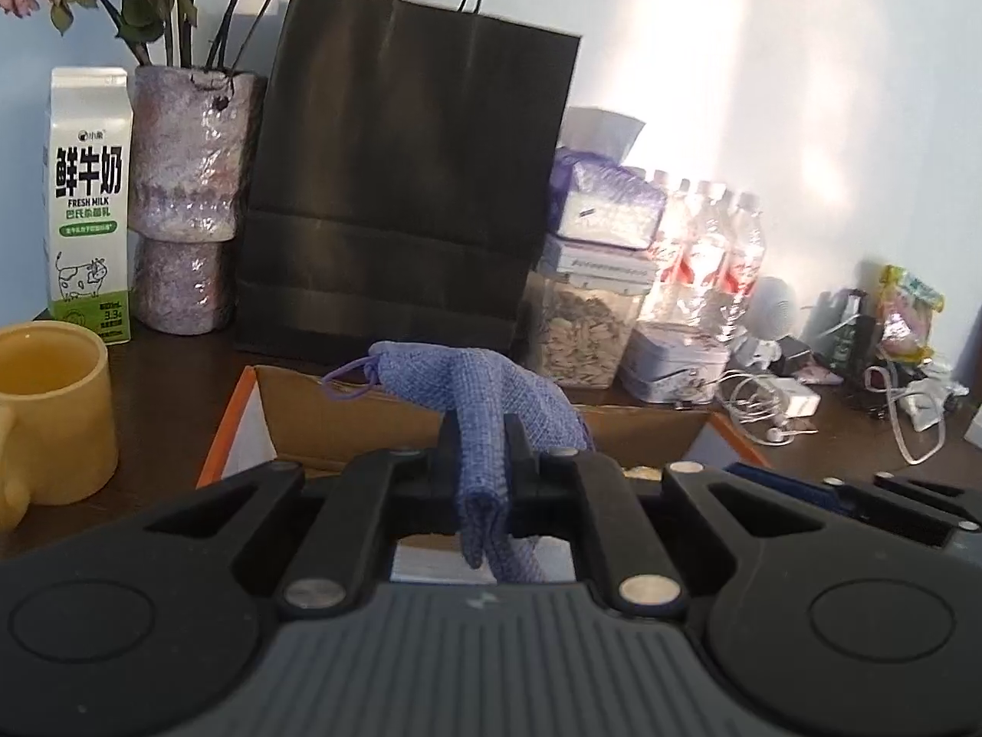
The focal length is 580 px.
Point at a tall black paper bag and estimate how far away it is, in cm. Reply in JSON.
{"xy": [404, 172], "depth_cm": 47.8}
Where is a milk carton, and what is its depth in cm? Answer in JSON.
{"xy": [87, 203], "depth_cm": 37.5}
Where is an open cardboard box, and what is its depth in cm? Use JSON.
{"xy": [343, 418], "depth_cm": 34.7}
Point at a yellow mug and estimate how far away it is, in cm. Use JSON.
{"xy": [40, 414], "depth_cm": 22.6}
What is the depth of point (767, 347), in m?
0.686
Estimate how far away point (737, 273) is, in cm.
64.7
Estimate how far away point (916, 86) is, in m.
0.669
